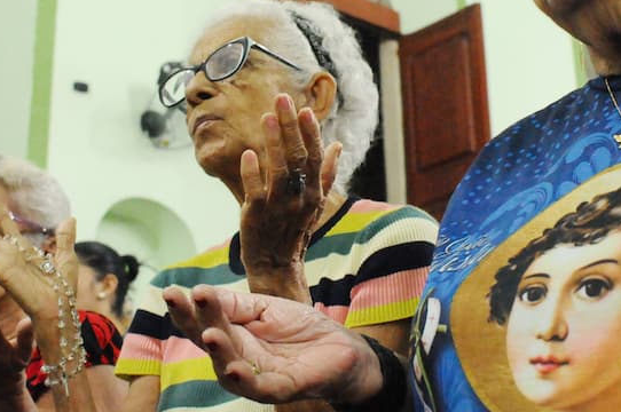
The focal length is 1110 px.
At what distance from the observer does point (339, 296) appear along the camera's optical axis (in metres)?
1.54

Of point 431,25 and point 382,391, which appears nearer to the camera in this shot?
point 382,391

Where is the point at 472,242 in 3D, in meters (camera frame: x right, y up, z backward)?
(0.18, -0.04, -1.24)

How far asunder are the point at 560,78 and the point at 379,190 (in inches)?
55.5

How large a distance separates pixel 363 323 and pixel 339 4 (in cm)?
560

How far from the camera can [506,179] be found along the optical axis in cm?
129

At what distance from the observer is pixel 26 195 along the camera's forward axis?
2.27 meters

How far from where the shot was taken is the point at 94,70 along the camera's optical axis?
524 cm

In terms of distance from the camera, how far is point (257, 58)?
1.80 metres

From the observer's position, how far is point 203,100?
1786 millimetres

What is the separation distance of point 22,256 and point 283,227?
0.68 metres

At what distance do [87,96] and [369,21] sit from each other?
2455mm

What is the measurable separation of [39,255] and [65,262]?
0.18 ft

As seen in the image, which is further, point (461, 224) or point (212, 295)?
point (461, 224)

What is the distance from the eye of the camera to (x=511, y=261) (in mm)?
1134

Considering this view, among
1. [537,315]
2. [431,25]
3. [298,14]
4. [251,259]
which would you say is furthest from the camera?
[431,25]

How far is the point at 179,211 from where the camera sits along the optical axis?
532 cm

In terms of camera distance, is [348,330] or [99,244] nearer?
[348,330]

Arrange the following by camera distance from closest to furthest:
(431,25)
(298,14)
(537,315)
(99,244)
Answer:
(537,315)
(298,14)
(99,244)
(431,25)

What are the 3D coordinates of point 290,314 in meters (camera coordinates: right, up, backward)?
(-0.02, -0.11, -1.16)

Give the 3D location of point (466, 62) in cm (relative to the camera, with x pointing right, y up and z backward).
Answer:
(94, 86, -659)

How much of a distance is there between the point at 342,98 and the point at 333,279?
0.47m

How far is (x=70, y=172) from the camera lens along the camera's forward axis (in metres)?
5.05
